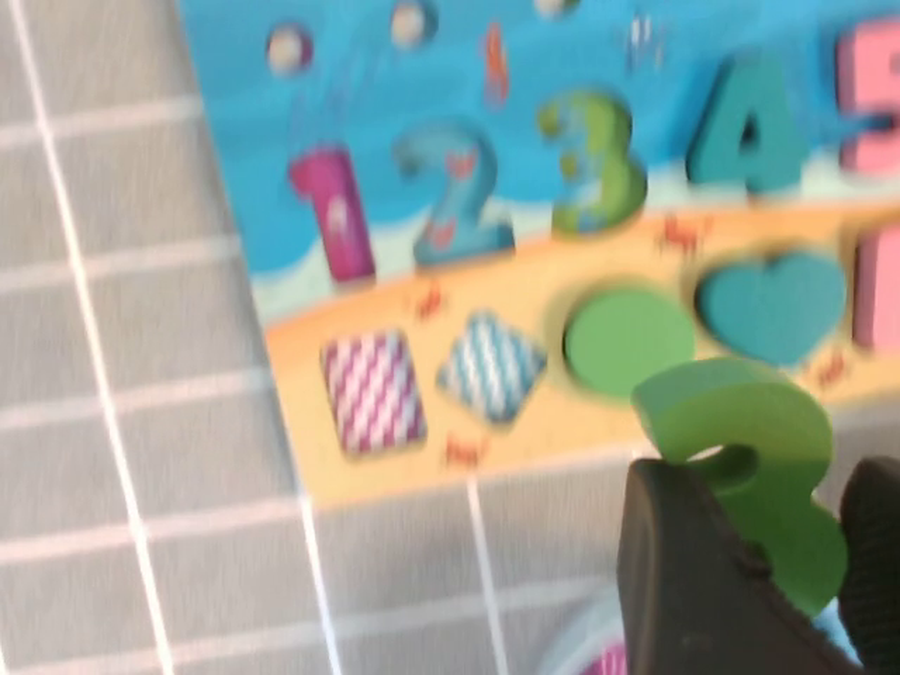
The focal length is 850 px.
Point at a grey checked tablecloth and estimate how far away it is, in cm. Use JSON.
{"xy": [127, 408], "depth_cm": 23.9}
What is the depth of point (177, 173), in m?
0.233
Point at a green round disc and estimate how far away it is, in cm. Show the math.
Location: (625, 339)
Endpoints: (570, 371), (677, 305)
Apparent span = √((677 − 570)² + (371 − 305)²) = 126 px
Physical span ≈ 3.3 cm
Distance from the camera = focal length × physical span ÷ apparent span = 850 × 3.3 ÷ 126 = 22.3 cm
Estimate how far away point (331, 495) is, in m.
0.239
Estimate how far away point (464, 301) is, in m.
0.232
